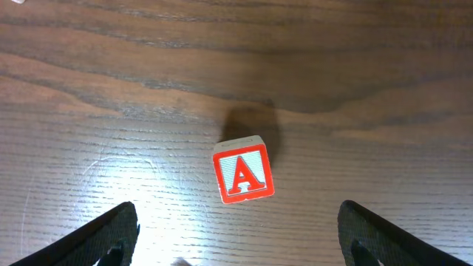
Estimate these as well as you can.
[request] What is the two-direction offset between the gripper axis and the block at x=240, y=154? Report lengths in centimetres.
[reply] right 0.3 centimeters, then up 0.7 centimeters
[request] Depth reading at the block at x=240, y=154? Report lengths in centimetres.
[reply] 12.7 centimeters
